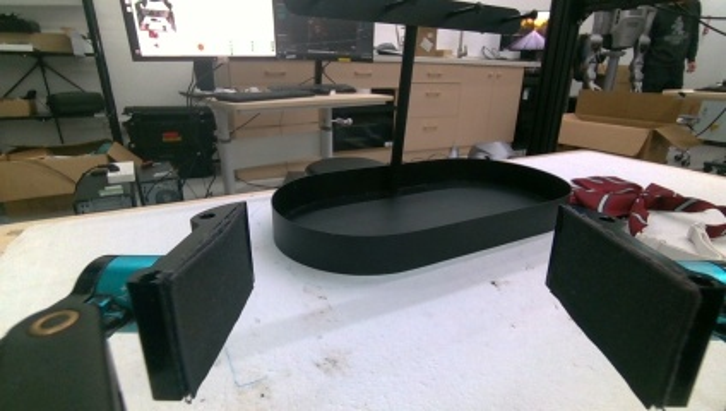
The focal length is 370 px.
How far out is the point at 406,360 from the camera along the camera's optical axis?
18.5 cm

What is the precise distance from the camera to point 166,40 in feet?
4.696

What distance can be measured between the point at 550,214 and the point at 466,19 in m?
0.200

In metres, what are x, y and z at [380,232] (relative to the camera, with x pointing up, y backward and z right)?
(-0.023, -0.325, 0.015)

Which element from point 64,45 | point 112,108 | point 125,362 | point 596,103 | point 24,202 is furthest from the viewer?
point 112,108

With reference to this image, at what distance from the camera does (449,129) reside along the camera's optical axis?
113.37 inches

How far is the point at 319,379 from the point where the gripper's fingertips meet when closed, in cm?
10.0

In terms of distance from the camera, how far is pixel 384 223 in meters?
0.344

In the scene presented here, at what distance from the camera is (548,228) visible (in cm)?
32.8

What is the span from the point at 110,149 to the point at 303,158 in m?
1.175

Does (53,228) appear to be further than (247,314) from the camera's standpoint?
Yes

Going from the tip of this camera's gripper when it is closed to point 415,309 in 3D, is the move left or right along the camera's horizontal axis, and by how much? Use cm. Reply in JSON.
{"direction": "right", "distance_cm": 2.2}

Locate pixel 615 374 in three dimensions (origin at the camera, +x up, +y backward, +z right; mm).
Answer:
(-82, -179, 122)

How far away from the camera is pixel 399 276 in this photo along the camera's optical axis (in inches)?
10.21

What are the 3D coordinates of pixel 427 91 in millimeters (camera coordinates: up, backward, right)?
(817, -2660, 457)

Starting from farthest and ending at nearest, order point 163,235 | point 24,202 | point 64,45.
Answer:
1. point 64,45
2. point 24,202
3. point 163,235

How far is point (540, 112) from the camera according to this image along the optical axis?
3.851ft

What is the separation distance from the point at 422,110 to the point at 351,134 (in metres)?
0.557

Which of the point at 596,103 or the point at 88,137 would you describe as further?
the point at 88,137

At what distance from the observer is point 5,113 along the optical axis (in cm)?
224.3

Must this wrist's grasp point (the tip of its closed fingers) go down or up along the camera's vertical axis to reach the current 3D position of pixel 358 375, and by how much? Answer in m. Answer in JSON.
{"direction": "down", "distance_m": 0.074}

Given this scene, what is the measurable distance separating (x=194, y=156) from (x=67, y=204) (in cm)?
80.3

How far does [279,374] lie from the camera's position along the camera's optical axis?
0.579 feet

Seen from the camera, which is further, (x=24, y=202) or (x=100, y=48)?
(x=100, y=48)

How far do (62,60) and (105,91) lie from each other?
1.494 ft

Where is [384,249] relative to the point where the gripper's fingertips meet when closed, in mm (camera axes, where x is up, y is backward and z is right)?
(-22, -141, 5)

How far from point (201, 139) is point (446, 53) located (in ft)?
6.228
